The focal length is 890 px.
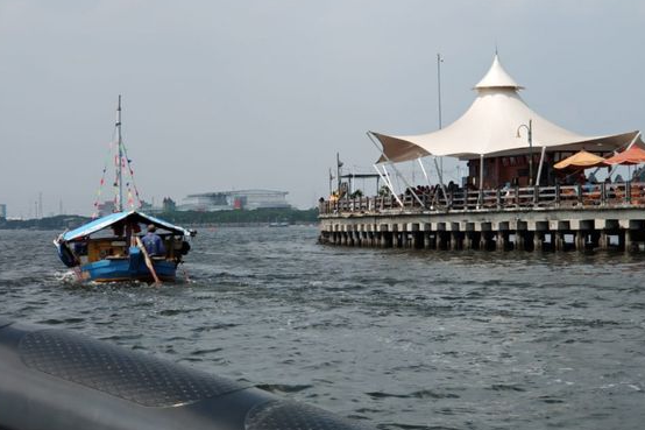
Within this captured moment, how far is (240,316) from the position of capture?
1694 centimetres

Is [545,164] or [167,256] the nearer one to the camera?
[167,256]

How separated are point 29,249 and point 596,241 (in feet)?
128

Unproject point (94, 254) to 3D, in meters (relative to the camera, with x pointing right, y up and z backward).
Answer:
(-6.84, -1.19, -26.84)

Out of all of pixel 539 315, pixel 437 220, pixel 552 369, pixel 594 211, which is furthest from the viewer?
pixel 437 220

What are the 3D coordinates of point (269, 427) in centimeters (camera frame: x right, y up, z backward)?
(-20, -80, -339)

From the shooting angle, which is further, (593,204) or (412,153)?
(412,153)

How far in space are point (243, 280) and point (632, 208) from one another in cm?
1496

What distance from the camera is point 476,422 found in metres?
8.38

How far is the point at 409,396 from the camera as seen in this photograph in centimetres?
945

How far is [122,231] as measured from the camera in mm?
29586

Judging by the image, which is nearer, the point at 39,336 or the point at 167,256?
the point at 39,336

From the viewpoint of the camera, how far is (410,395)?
31.2ft

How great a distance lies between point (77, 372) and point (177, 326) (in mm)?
11912

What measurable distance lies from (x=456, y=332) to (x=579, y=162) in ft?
83.8

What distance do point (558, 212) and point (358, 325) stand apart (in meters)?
21.3

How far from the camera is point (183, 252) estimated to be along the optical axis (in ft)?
90.2

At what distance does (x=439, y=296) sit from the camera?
778 inches

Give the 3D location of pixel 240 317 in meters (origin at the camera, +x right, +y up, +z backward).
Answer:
(-1.54, -1.92, -16.76)

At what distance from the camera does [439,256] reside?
115 ft

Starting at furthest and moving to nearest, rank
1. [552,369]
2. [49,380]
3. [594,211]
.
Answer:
1. [594,211]
2. [552,369]
3. [49,380]

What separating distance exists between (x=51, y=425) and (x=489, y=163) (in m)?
41.9

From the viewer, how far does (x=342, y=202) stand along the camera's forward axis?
5327cm
